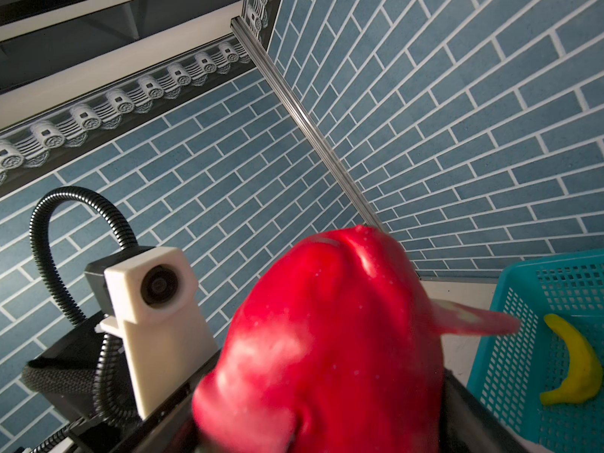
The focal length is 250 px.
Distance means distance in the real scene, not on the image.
(1) How far is the spot at 423,110 to the spot at 492,203?
Solution: It comes to 0.24 metres.
(2) How far is the spot at 225,45 to the spot at 261,396?
Solution: It comes to 0.92 metres.
(3) How far is the spot at 522,227 to the spot at 137,173?
Solution: It comes to 0.89 metres.
(4) How far into the scene is the spot at 423,110, counting from the camera?
Solution: It's about 0.53 metres away.
(5) When you look at this picture and think about how far things are from the camera, which would you say is nearer, the spot at 137,173 or the spot at 522,227?
Solution: The spot at 522,227 is in front.
(6) How far from the camera would you say the spot at 492,203 is?
Solution: Approximately 0.52 metres.
